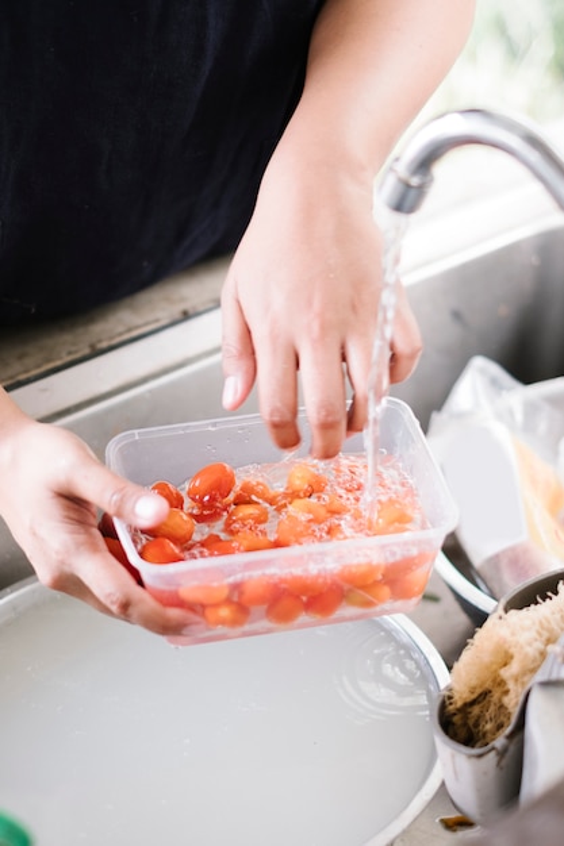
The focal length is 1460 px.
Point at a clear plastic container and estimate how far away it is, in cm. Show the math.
Position in the image: (303, 558)
Edge pixels: (108, 464), (441, 545)
Span in pixels = √((441 - 108)² + (545 - 464)²) = 343 px
True span ≈ 16.5 cm
Depth = focal length · true span / span in pixels = 1460 · 16.5 / 343 = 70.2 cm
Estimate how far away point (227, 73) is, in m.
0.835
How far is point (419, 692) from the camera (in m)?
0.774
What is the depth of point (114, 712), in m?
0.767
